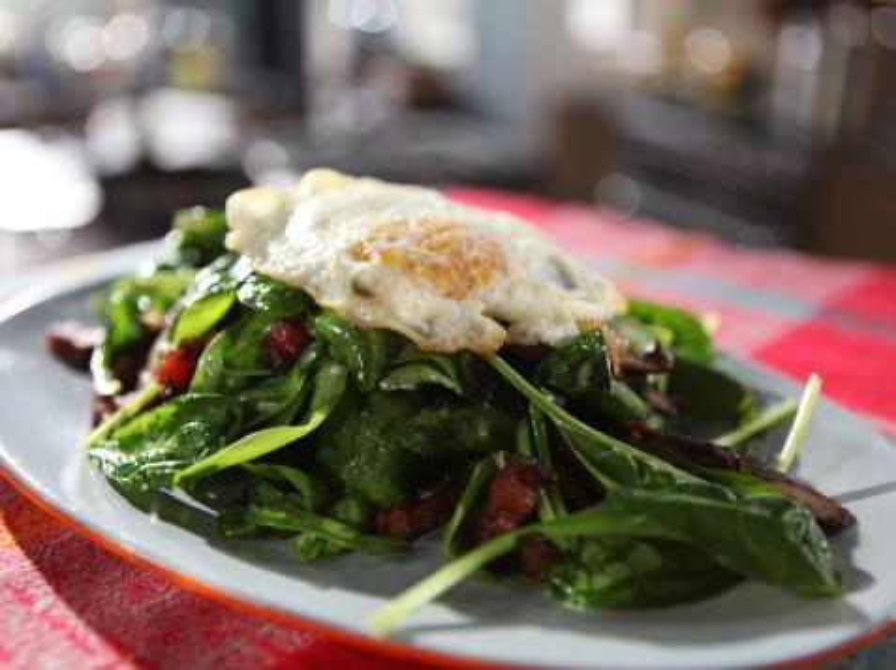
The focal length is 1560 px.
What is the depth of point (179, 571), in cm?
33.6
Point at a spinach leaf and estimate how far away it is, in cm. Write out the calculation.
Position in the image: (664, 518)
Opposite edges: (370, 620), (818, 530)
Size in pixels = sqrt((818 - 370)**2 + (620 - 530)**2) = 457 px
Real size ~ 10.0 cm
Distance = focal length * real size / size in pixels = 1560 * 10.0 / 457 = 34.1 cm
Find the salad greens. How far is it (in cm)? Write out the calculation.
Position in the image: (453, 440)
Opposite edges: (92, 366), (842, 524)
Size in pixels = sqrt((842 - 92)**2 + (524 - 366)**2) = 766 px
Real size ~ 19.1 cm
Distance = focal length * real size / size in pixels = 1560 * 19.1 / 766 = 38.9 cm
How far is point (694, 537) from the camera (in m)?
0.345
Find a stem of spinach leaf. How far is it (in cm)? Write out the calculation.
Position in the image: (799, 425)
Opposite edges: (780, 472), (818, 376)
Size in pixels = sqrt((818 - 780)**2 + (472 - 376)**2) = 103 px
Real size ~ 2.8 cm
Distance = focal length * real size / size in pixels = 1560 * 2.8 / 103 = 42.4 cm
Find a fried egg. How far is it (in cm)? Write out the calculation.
Position in the image: (419, 263)
Opposite edges: (228, 214), (618, 312)
Size in pixels = sqrt((618 - 228)**2 + (312 - 214)**2) = 402 px
Real size ~ 10.8 cm
Distance = focal length * real size / size in pixels = 1560 * 10.8 / 402 = 41.9 cm
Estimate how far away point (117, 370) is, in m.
0.458
